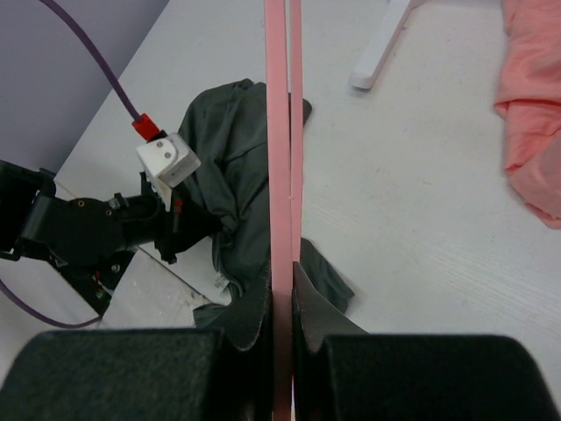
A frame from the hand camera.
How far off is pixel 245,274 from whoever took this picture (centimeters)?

45.6 cm, roughly.

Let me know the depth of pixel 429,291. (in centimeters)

The depth is 38.8 cm.

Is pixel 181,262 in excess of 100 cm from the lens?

Nope

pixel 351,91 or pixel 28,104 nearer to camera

The closer one is pixel 351,91.

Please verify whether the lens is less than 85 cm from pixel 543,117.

Yep

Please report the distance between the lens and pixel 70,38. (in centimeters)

It's 70.6 cm away.

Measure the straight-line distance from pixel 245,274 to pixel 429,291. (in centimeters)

Straight line: 22.7 cm.

